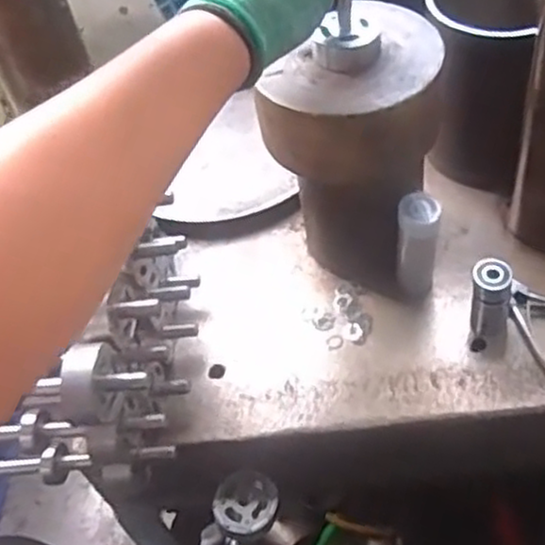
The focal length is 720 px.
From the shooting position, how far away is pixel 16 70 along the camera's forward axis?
50.8 centimetres

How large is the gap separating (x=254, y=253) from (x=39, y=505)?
58.7cm

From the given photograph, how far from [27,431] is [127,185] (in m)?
0.25

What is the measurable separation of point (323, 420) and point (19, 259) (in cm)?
34.0

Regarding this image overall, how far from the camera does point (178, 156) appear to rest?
39.0 centimetres

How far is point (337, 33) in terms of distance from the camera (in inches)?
20.17

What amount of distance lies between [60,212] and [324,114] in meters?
0.23

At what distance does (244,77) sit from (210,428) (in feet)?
0.99

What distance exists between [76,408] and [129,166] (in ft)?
0.63

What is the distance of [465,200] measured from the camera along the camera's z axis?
69.4 centimetres

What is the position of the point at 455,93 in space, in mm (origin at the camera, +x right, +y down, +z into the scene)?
(171, -167, 639)

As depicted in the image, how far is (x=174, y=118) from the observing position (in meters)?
0.37

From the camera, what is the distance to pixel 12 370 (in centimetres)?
31.8

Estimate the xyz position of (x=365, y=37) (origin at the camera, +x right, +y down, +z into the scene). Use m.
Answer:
(0.068, -0.173, 0.504)

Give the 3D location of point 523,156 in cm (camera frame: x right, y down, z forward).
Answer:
(22.0, -10.2, 60.0)

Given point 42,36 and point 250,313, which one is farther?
point 250,313

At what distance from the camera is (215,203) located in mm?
732

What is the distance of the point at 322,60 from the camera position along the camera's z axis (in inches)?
20.39

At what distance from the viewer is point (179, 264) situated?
0.69m
